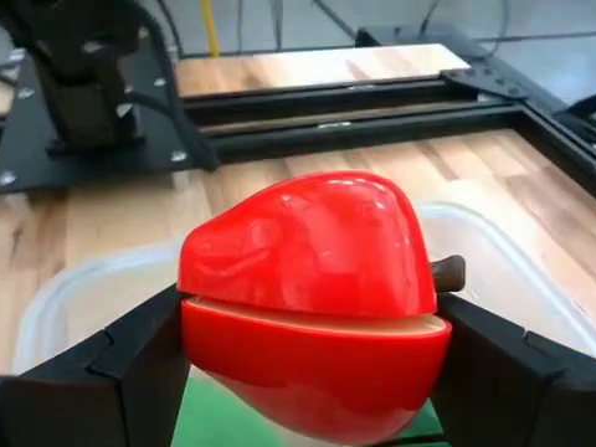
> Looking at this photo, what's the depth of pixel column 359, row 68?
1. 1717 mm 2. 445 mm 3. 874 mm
2.
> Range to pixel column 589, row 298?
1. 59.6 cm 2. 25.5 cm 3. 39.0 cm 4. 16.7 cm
2.
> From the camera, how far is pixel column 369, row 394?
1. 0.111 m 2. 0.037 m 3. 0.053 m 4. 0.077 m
4.
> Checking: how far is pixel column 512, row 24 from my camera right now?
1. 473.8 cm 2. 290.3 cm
2.
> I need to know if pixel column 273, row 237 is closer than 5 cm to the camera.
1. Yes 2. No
2.
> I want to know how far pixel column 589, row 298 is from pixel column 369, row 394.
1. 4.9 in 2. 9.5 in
2.
